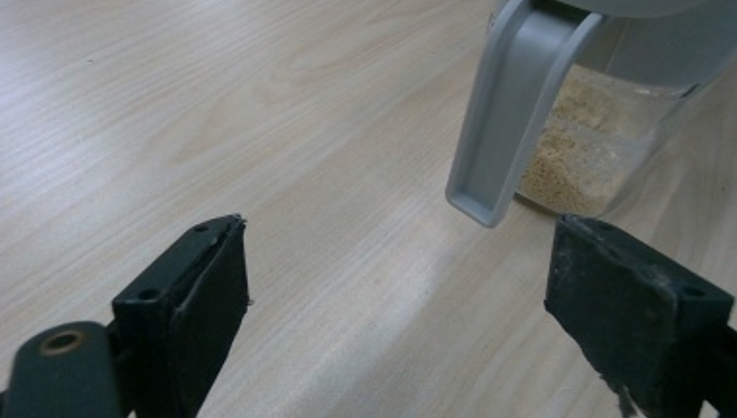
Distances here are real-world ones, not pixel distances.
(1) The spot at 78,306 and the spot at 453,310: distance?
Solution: 13.7 centimetres
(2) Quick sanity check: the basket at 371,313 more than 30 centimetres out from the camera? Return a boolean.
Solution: I can't find the basket in this picture.
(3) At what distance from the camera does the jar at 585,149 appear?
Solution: 14.8 centimetres
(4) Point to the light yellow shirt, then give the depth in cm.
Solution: I can't tell, because I don't see any light yellow shirt.
